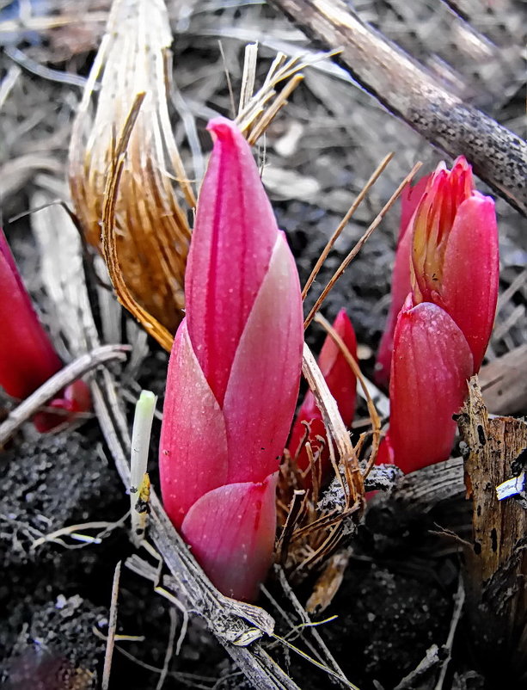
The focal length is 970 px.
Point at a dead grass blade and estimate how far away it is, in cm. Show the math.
Location: (360, 243)
Opposite edges: (303, 326), (419, 163)
Span in the image = sqrt((419 - 303)^2 + (326 - 163)^2) = 200 px
Physical span: about 3.1 cm
Distance = focal length * physical span / span in the image = 970 * 3.1 / 200 = 15.0 cm
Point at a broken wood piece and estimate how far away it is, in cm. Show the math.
Location: (494, 541)
Opposite edges: (476, 378), (505, 686)
Span in the image = sqrt((505 - 476)^2 + (686 - 378)^2) = 309 px
Physical span: about 4.6 cm
Distance = focal length * physical span / span in the image = 970 * 4.6 / 309 = 14.4 cm
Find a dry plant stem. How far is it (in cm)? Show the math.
Location: (113, 243)
Opposite edges: (138, 94), (167, 349)
Span in the image = sqrt((167 - 138)^2 + (349 - 94)^2) = 257 px
Physical span: about 4.0 cm
Distance = focal length * physical span / span in the image = 970 * 4.0 / 257 = 15.1 cm
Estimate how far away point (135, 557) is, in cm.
15.7
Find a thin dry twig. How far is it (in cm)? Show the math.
Location: (345, 222)
Opposite edges: (302, 298), (389, 153)
Span in the image = sqrt((389 - 302)^2 + (298 - 153)^2) = 169 px
Physical span: about 2.6 cm
Distance = focal length * physical span / span in the image = 970 * 2.6 / 169 = 14.9 cm
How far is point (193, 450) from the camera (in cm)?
13.9
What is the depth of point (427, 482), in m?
0.158
